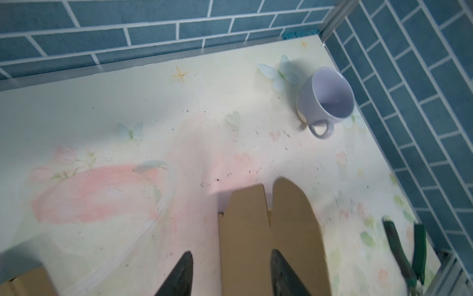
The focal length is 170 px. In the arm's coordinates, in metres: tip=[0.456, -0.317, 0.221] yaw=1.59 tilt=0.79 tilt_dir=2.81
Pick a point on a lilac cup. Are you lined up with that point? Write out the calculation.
Lilac cup: pixel (325, 100)
Where the gripper would land if it went straight down: (188, 227)
Offset right in the image ≈ 0.308 m
Offset up in the image ≈ 0.266 m
Image right, in the arm's axes = (cos(yaw), sin(yaw)) = (cos(1.59), sin(1.59)) = (-0.019, 1.000)
Image up, in the arm's axes = (-sin(yaw), cos(yaw)) = (-1.000, -0.019)
Move = offset right × image right + offset up × image up = 0.308 × (-0.019, 1.000) + 0.266 × (-1.000, -0.019) = (-0.272, 0.303) m
New position = tip + move = (0.456, -0.317) + (-0.272, 0.303) = (0.184, -0.014) m
Distance to move = √((-0.272)² + 0.303²) = 0.407 m
Lined up (within 0.02 m)? 0.407 ≥ 0.02, so no
